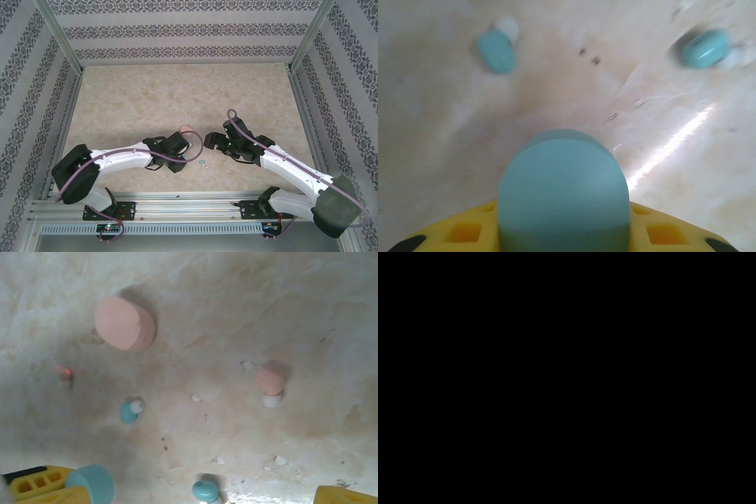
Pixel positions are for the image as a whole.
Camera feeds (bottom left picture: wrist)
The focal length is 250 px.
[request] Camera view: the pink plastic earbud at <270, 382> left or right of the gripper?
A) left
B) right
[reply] B) right
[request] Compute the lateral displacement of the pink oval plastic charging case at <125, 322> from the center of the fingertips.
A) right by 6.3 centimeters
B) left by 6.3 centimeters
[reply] B) left by 6.3 centimeters
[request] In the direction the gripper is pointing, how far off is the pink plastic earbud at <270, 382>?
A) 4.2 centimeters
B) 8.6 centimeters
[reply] B) 8.6 centimeters
